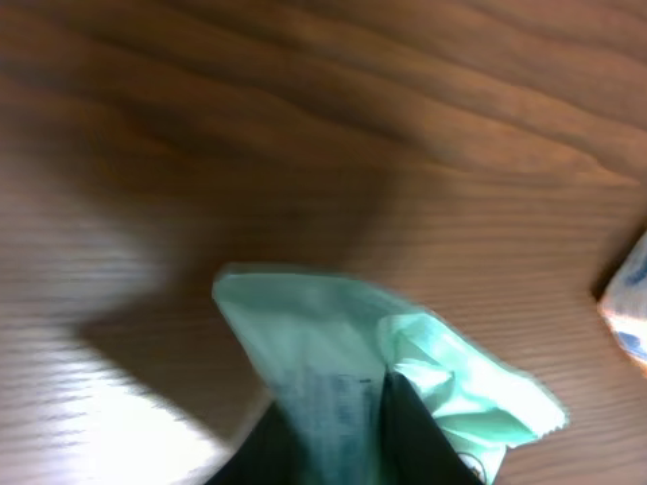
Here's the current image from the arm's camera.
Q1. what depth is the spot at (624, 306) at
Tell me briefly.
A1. Approximately 19 centimetres.

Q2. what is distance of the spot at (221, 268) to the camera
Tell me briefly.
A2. It's roughly 14 centimetres from the lens.

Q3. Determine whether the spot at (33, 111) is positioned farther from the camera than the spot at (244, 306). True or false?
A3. false

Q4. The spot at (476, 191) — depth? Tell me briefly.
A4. Its depth is about 16 centimetres.

